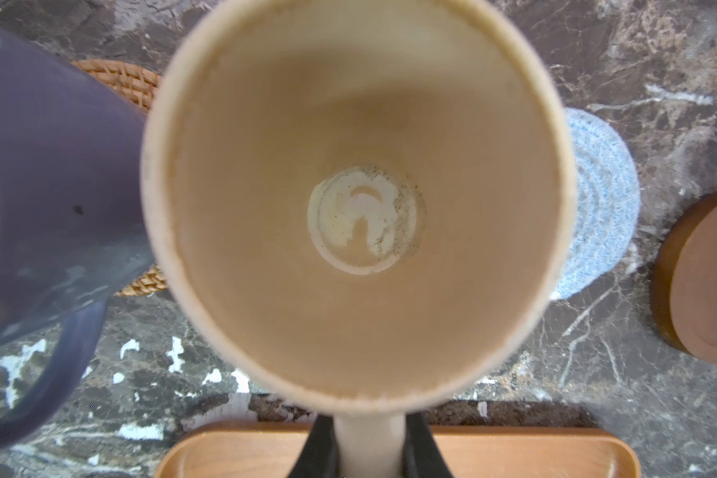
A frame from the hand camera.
[INFO] fingertip move to the purple mug located at 57,186: Left: 7 centimeters, up: 7 centimeters, forward: 0 centimeters.
[INFO] fingertip move to the tan coaster located at 119,81: Left: 11 centimeters, up: 9 centimeters, forward: 8 centimeters.
